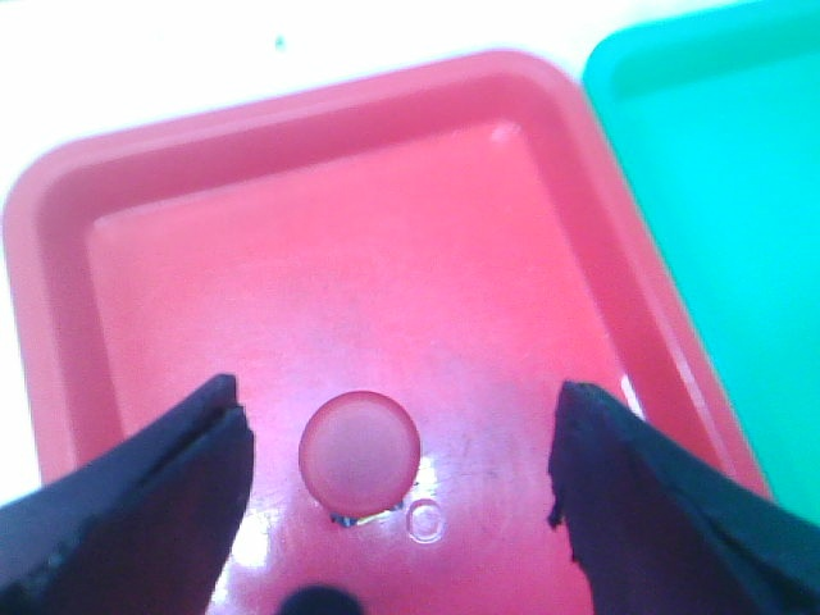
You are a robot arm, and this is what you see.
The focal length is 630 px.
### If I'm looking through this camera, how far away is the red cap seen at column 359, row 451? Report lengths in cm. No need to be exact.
19 cm.

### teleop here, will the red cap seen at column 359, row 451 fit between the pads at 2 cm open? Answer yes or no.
No.

